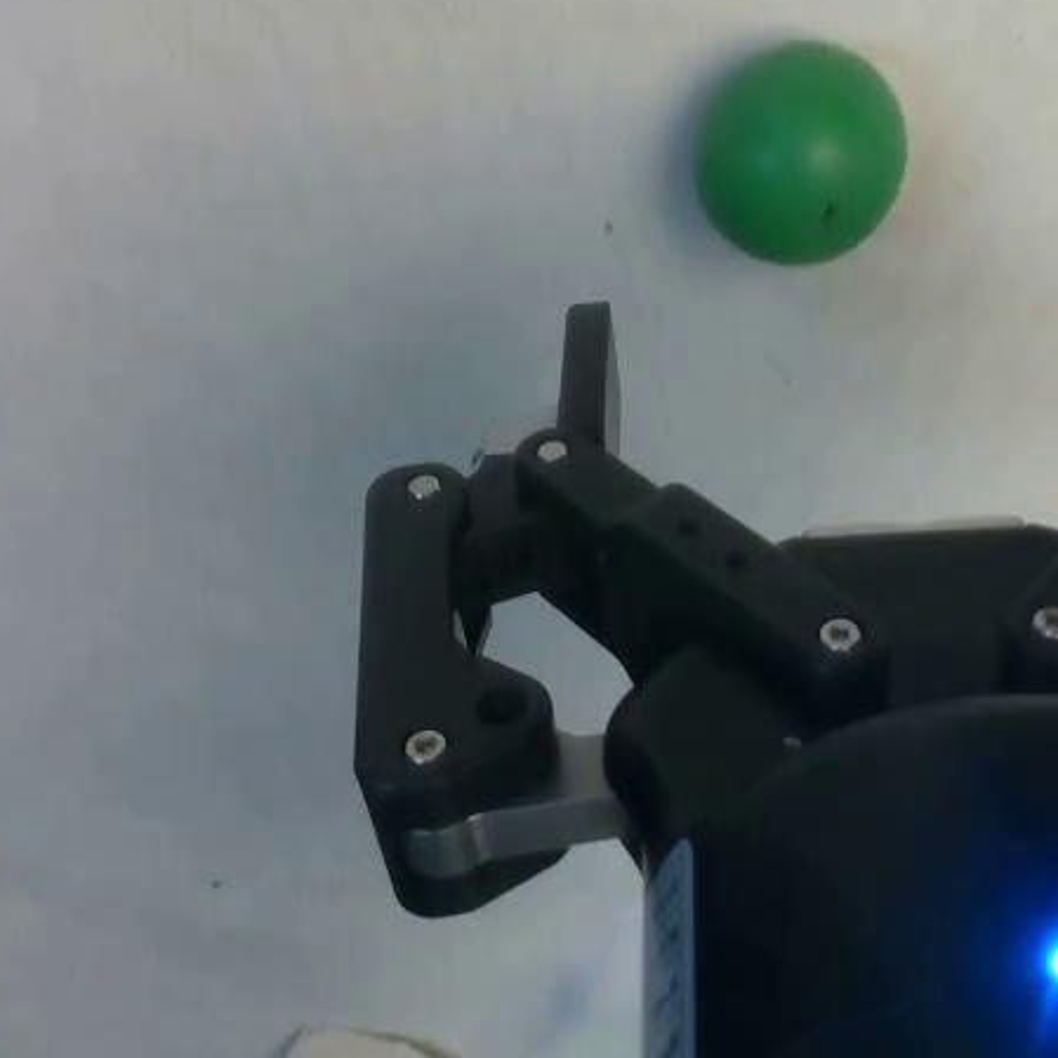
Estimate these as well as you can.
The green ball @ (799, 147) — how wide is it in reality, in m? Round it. Roughly 0.04 m.
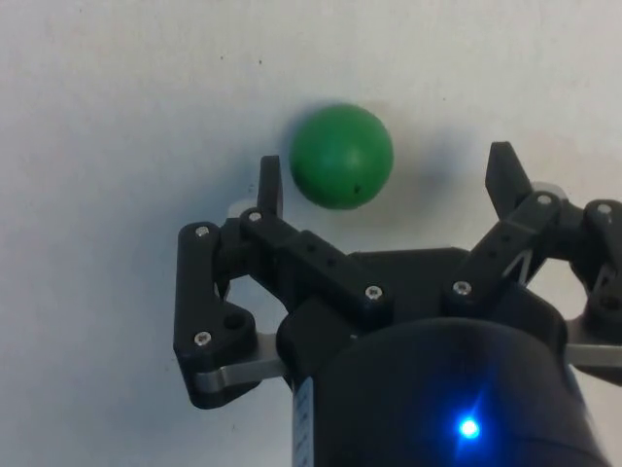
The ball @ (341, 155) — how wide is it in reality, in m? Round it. Roughly 0.04 m.
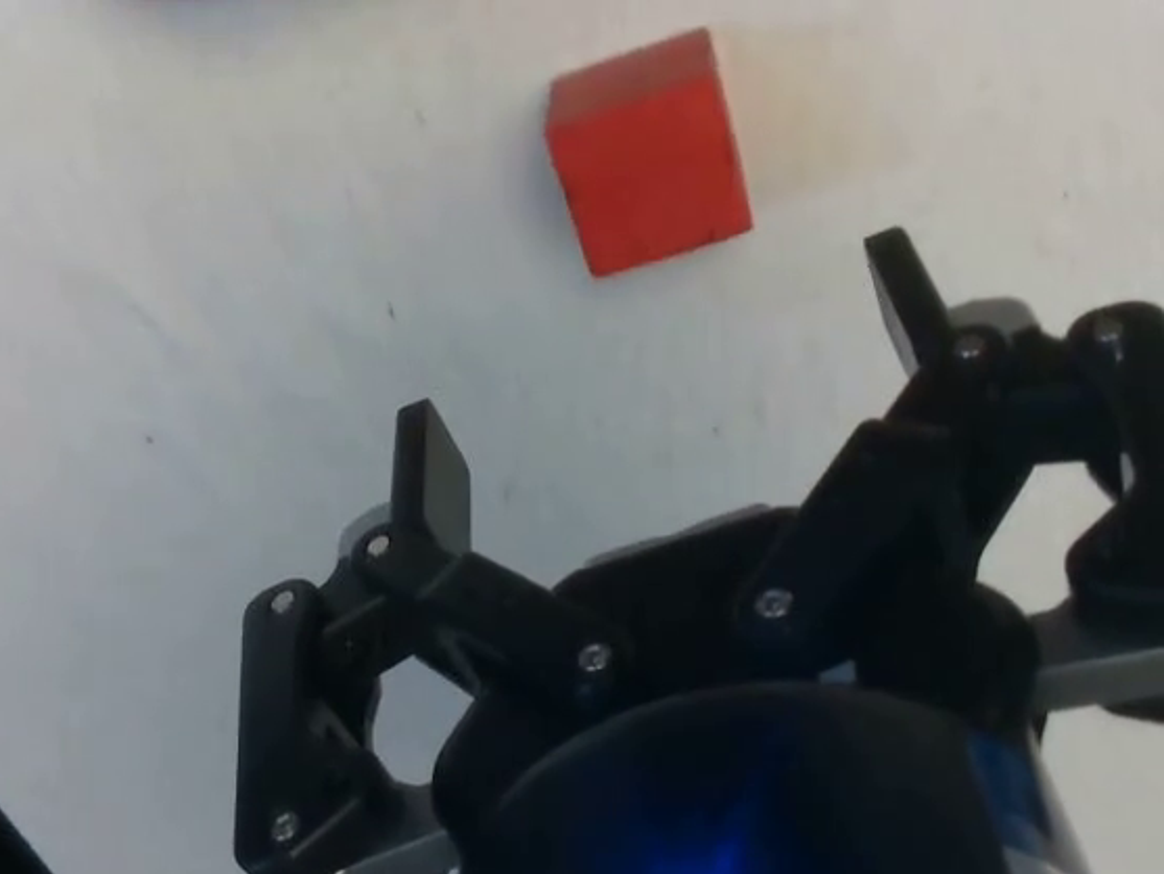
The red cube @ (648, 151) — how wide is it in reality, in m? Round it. Roughly 0.05 m.
